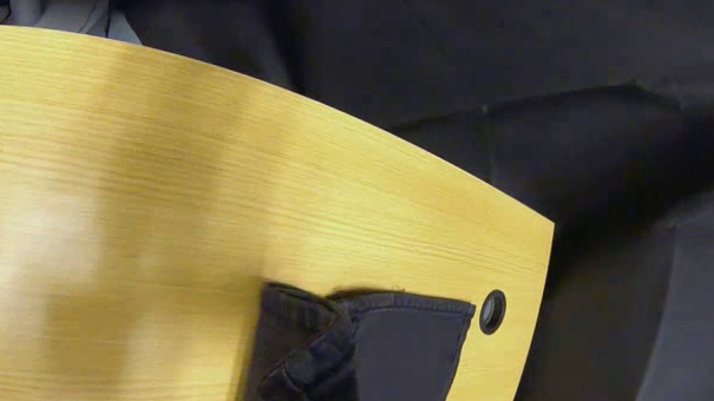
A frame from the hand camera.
Which has the lower depth value, point (587, 43) or point (218, 140)? Tell me briefly.
The nearer one is point (218, 140).

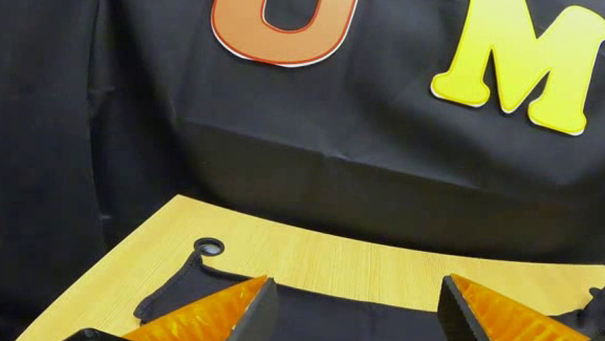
Which has the lower depth value, point (463, 101) or point (172, 155)? Tell me briefly.
The nearer one is point (463, 101).

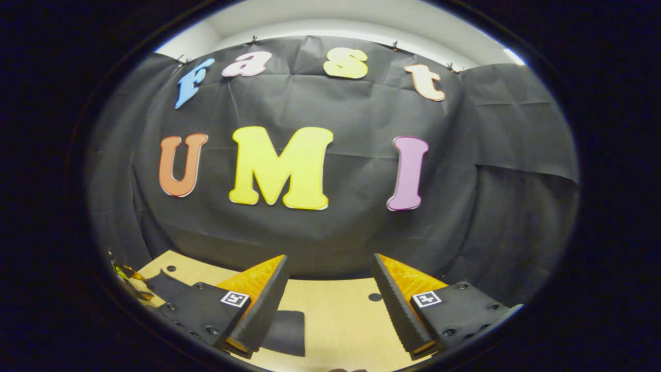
Which has the lower depth value, point (311, 306) or point (436, 224)? Tell me briefly.
The nearer one is point (311, 306).

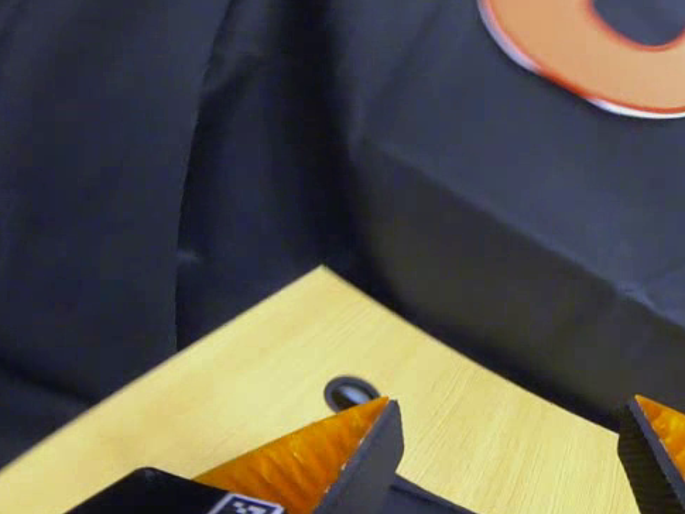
Which has the lower depth value, point (637, 269) or point (151, 291)? Tell me briefly.
The nearer one is point (637, 269).

